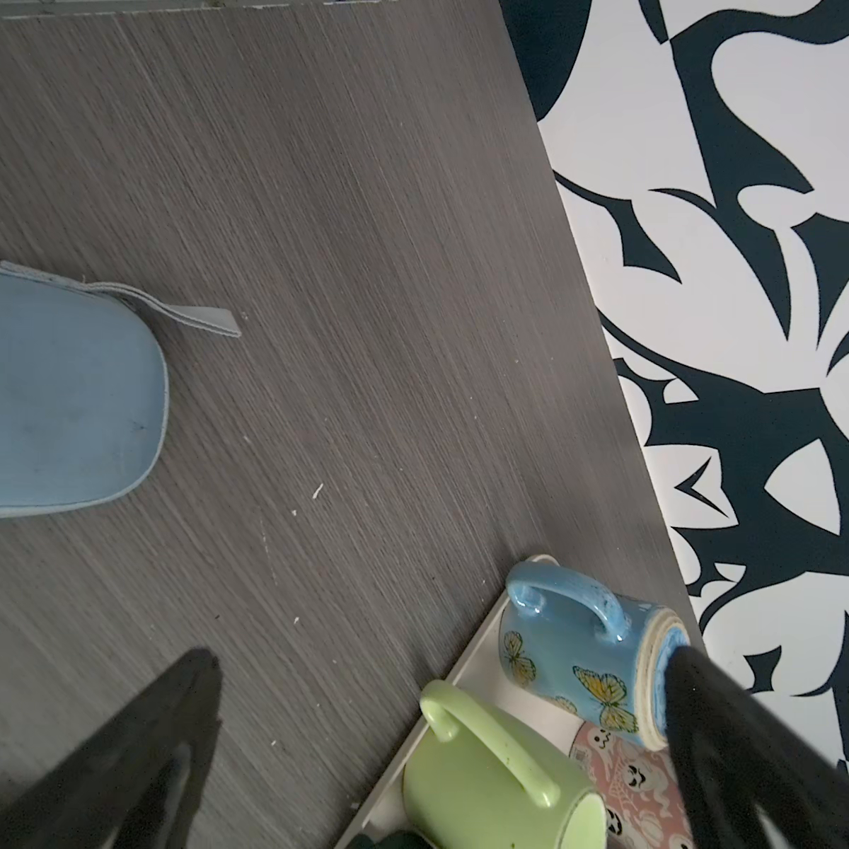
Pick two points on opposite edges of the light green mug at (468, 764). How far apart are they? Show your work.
True size ≈ 10.4 cm
Opposite edges: (407, 764), (576, 764)
Apparent size = 576 - 407 = 169 px
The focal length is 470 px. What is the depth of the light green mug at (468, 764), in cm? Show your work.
Distance from the camera = focal length × true size / apparent size = 470 × 10.4 / 169 = 28.9 cm
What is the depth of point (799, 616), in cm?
60.5
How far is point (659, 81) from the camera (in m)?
0.43
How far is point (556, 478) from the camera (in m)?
0.45
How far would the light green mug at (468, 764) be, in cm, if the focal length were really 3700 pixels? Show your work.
Distance from the camera = focal length × true size / apparent size = 3700 × 10.4 / 169 = 227.7 cm
